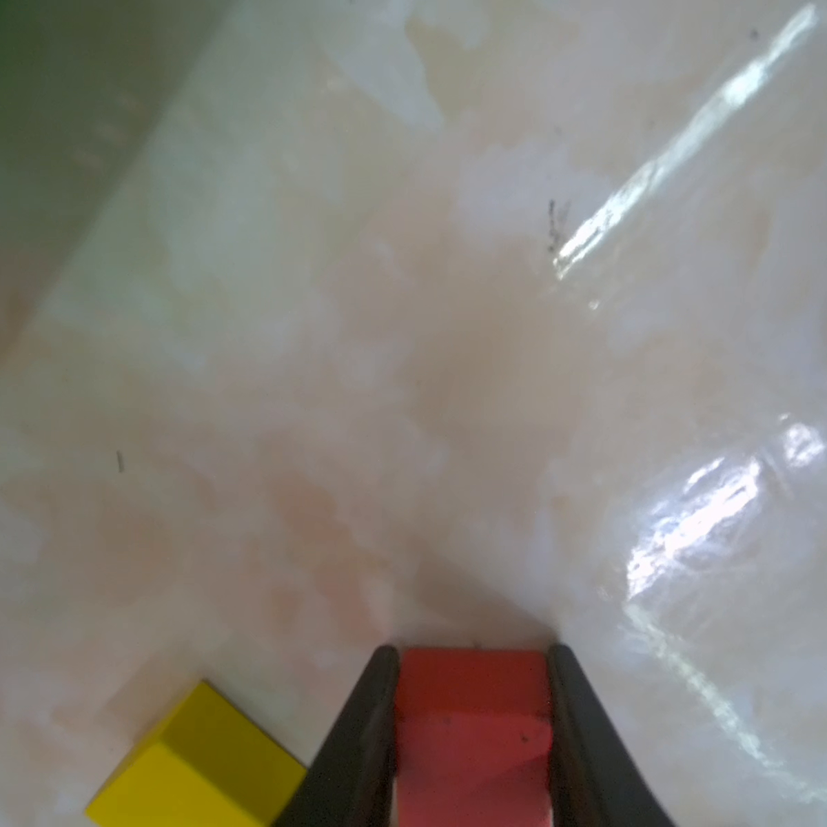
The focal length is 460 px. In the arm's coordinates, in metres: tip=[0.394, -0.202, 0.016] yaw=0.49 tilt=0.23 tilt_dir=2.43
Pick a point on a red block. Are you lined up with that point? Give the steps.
Red block: pixel (471, 743)
Spot straight below the gripper: (472, 666)
Offset right in the image ~ 0.001 m
Offset up in the image ~ -0.005 m
Image right, in the arm's axes = (cos(yaw), sin(yaw)) = (cos(0.49), sin(0.49)) = (0.882, 0.471)
Image up, in the arm's axes = (-sin(yaw), cos(yaw)) = (-0.471, 0.882)
Move = offset right * image right + offset up * image up = 0.001 * (0.882, 0.471) + (-0.005) * (-0.471, 0.882) = (0.003, -0.004) m
Goal = tip + move = (0.394, -0.202) + (0.003, -0.004) = (0.397, -0.206) m
Distance to move = sqrt(0.003**2 + (-0.004)**2) = 0.005 m
Lined up (within 0.02 m)? 0.005 < 0.02, so yes
